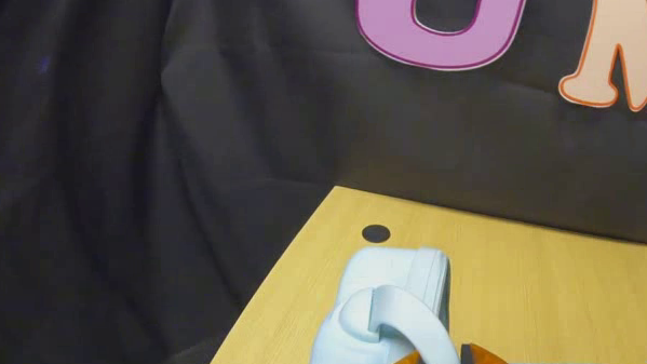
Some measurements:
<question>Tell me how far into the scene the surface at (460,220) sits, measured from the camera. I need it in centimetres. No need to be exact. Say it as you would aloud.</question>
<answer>sixty-six centimetres</answer>
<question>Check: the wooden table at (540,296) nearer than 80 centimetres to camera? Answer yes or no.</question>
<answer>yes</answer>
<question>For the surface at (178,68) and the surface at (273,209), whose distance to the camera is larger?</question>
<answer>the surface at (273,209)</answer>
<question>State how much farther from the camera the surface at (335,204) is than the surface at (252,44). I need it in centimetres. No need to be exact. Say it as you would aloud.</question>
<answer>ten centimetres</answer>
